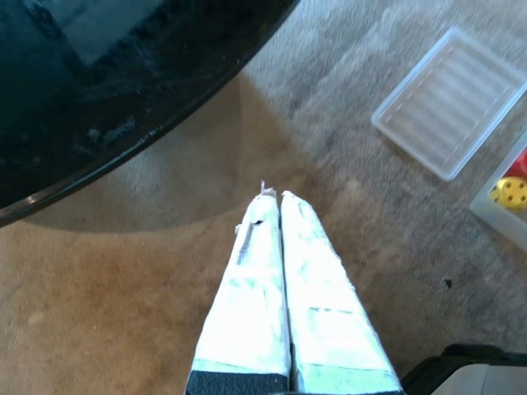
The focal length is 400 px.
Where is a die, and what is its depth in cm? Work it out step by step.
Position in the image: (509, 194)
Endpoints: (510, 177), (510, 208)
Size in pixels = 208 - 177 = 31 px
True size ≈ 5.4 cm
Depth = focal length × true size / size in pixels = 400 × 5.4 / 31 = 69.7 cm
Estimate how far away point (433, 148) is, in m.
0.72
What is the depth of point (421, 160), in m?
0.72
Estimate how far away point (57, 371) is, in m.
0.66
